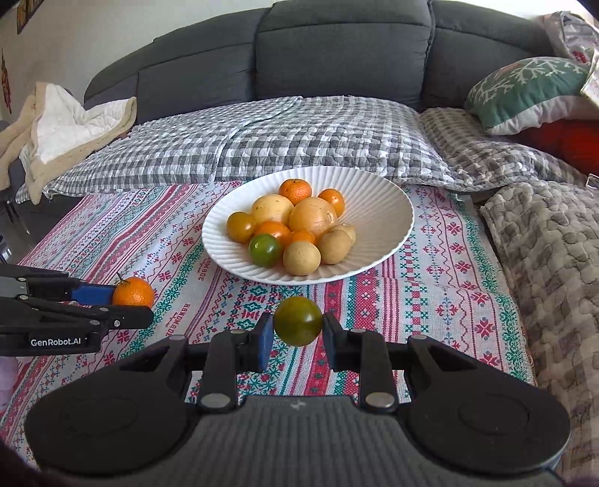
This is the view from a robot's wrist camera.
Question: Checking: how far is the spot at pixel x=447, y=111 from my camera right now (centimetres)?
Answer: 60.7 cm or so.

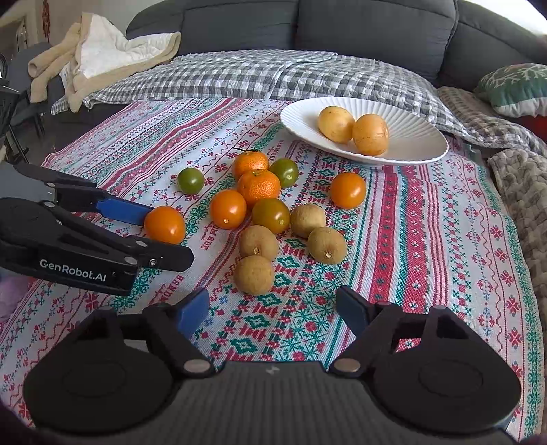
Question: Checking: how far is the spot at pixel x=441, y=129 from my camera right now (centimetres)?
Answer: 30.8 cm or so.

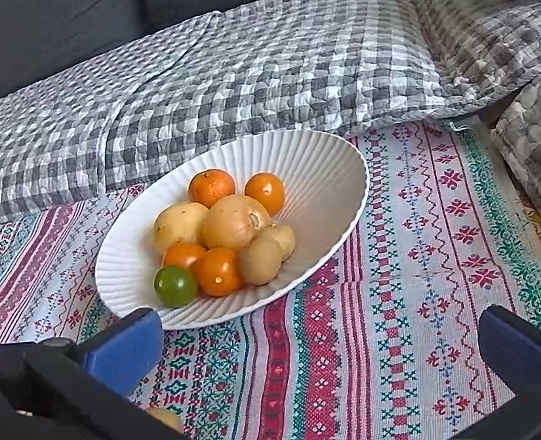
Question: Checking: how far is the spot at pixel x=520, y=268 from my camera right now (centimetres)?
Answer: 24.5 cm or so.

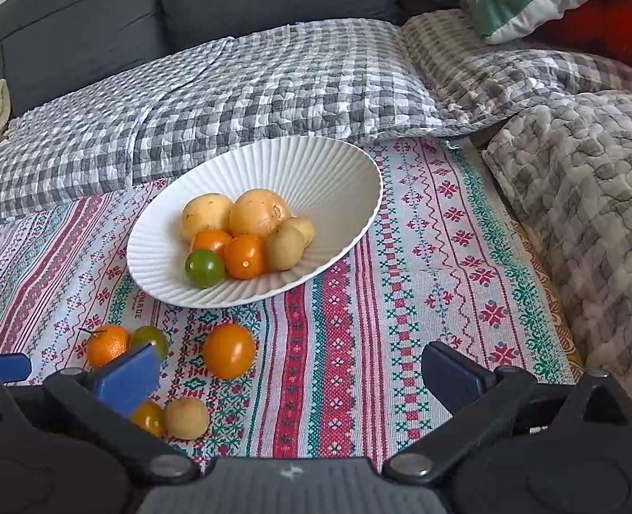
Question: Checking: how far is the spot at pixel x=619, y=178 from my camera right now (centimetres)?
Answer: 21.8 cm or so.

